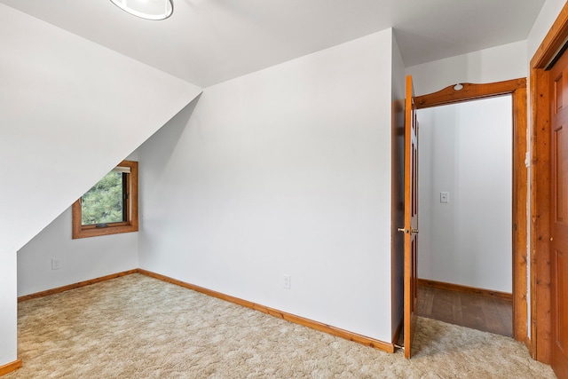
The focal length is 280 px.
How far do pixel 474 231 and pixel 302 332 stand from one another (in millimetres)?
2328

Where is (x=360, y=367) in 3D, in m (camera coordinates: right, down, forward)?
(0.50, 1.17, 1.83)

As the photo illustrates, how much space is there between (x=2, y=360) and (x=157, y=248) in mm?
1963

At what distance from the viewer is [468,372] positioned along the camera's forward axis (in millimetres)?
1796

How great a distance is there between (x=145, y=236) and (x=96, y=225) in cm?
60

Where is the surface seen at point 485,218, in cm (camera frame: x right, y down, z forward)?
(227, 33, 315)

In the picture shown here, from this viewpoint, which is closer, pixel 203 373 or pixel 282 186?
pixel 203 373

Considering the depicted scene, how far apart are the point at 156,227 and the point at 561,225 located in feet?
12.9

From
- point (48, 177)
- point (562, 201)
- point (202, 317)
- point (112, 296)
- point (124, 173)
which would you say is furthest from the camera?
point (124, 173)

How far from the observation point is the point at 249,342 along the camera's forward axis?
2.16 m

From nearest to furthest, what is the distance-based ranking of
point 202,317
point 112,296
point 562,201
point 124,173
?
point 562,201
point 202,317
point 112,296
point 124,173

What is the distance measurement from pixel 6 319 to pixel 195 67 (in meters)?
2.39

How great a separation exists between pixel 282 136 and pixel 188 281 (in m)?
2.11

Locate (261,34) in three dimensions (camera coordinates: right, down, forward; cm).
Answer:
(-17, -117, 211)

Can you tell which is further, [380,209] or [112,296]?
[112,296]

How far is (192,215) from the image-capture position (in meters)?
3.31

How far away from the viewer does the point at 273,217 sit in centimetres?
263

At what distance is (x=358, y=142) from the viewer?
2.15 m

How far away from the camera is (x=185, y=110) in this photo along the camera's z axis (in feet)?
11.2

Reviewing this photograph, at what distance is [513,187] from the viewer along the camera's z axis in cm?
222

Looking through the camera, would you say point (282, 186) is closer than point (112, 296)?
Yes

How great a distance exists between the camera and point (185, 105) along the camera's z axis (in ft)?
9.98

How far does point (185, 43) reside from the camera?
7.40 ft
